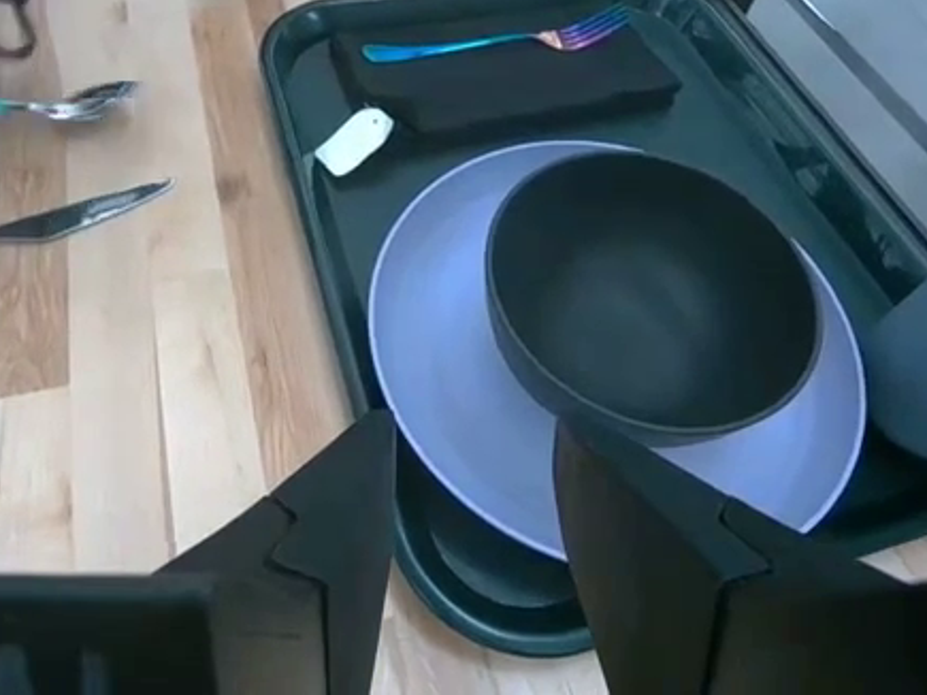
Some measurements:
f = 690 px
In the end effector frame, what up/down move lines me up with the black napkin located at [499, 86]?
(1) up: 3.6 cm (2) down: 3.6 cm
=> 1
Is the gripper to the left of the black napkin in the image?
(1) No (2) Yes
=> 2
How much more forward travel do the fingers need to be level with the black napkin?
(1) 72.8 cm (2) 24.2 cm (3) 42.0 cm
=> 3
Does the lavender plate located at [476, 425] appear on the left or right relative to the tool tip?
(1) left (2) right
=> 2
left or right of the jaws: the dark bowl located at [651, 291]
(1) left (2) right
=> 2
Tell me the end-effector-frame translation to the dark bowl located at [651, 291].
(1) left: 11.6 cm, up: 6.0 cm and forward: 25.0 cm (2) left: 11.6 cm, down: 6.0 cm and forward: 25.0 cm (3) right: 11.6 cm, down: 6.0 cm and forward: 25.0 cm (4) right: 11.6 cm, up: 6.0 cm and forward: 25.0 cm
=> 3
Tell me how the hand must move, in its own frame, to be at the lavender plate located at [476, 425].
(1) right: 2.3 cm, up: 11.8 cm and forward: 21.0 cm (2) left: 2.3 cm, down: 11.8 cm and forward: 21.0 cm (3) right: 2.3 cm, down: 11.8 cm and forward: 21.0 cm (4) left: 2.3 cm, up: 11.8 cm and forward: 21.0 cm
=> 3
